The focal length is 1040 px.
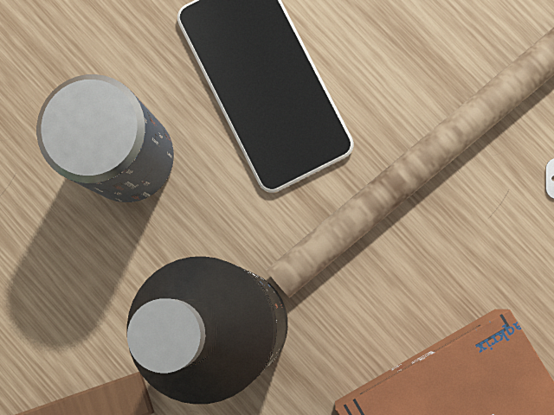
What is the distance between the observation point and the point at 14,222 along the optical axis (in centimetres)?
73.3

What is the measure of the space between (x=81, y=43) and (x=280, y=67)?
14.5 centimetres

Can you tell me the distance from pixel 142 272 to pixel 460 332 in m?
0.22

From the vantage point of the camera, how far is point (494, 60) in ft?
2.38

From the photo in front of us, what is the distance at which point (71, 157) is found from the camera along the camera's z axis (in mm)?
611

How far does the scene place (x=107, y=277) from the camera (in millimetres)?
726

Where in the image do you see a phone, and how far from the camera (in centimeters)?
[267, 88], 72.4 centimeters

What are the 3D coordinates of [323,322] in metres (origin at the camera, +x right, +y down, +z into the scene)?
(0.032, 0.079, 0.715)

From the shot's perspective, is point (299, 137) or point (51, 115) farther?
point (299, 137)

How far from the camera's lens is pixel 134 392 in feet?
2.31

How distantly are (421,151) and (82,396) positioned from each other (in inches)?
11.20

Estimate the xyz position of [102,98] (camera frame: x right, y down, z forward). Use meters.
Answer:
(-0.104, -0.065, 0.613)

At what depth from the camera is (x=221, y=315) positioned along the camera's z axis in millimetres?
487

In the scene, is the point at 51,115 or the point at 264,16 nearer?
the point at 51,115

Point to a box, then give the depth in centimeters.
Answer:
(465, 377), 64.5 centimeters

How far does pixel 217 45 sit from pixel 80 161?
0.17m

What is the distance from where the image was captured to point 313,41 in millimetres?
734

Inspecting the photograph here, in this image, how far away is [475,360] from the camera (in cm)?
64.6

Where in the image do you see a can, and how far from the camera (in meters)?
(104,138), 0.611 meters
